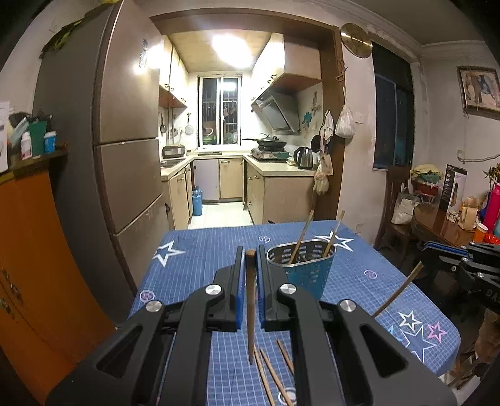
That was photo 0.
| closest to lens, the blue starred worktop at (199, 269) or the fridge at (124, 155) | blue starred worktop |
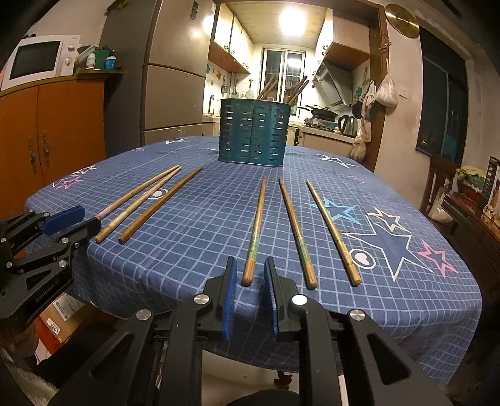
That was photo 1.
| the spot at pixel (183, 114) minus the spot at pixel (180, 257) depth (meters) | 0.87 |
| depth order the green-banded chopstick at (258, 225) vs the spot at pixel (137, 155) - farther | spot at pixel (137, 155) |
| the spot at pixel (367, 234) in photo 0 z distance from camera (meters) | 1.68 |
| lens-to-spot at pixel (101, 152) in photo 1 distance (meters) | 0.77 |
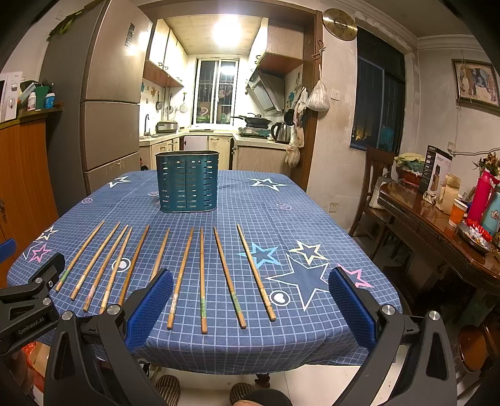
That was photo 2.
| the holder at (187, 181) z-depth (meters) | 0.42 |
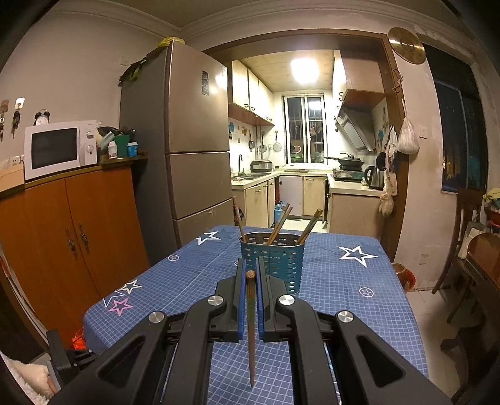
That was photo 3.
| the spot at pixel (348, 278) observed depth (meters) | 0.48 |
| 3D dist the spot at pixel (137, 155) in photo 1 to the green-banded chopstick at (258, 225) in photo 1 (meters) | 0.45 |
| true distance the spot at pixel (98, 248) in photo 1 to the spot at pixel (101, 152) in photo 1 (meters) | 0.97 |
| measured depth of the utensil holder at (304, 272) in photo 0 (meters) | 0.35 |
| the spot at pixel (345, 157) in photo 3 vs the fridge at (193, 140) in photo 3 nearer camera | fridge at (193, 140) in photo 3 |
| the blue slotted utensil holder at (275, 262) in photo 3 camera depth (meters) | 0.42 |
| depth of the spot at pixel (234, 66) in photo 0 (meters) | 2.59 |
